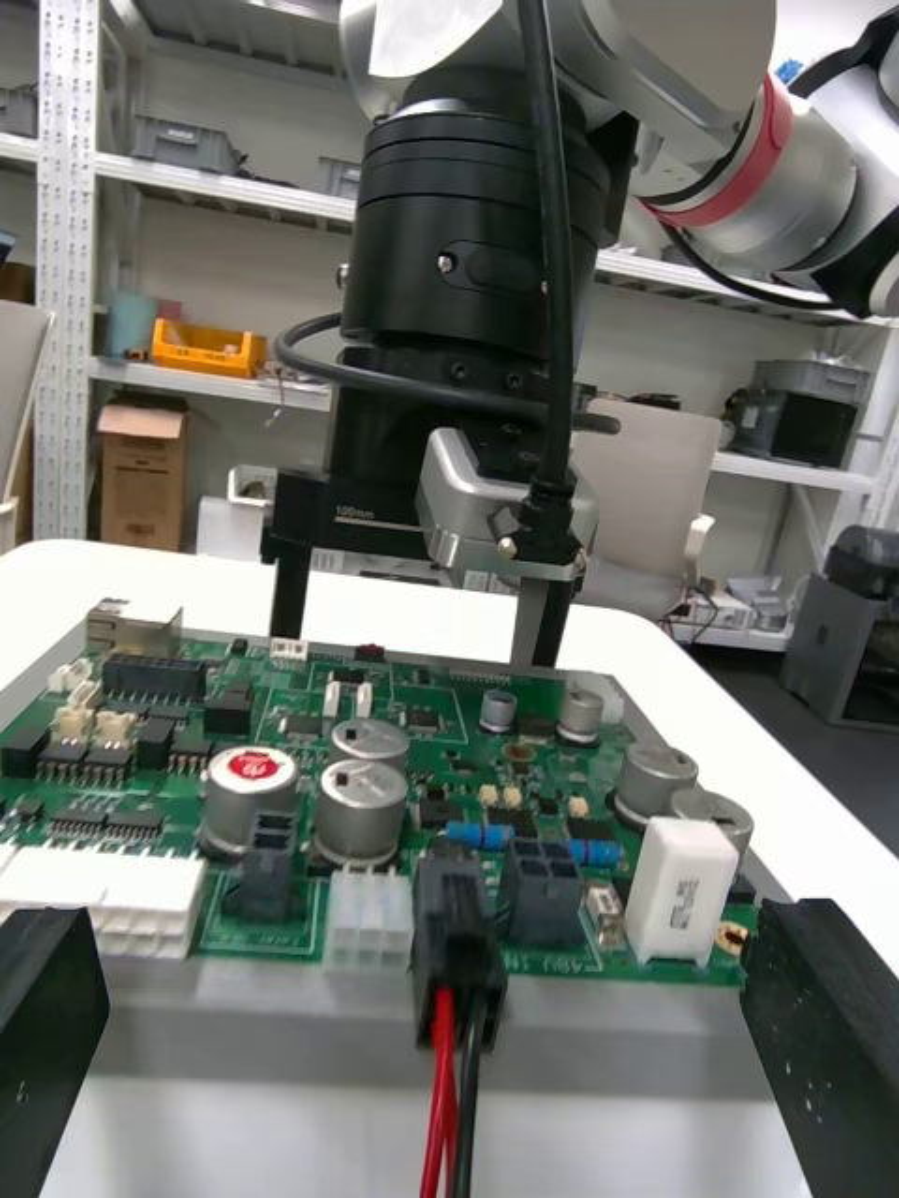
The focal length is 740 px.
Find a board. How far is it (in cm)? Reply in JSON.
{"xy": [457, 755], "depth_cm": 20.2}
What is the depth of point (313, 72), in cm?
255.5
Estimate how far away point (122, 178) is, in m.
2.14
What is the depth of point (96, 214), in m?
2.20
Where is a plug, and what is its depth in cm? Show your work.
Position in the image: (454, 925)
Edge pixels: (412, 952), (499, 952)
Size in pixels = 499 − 412 = 87 px
Physical size ≈ 1.5 cm
Depth = focal length × physical size / size in pixels = 740 × 1.5 / 87 = 12.8 cm
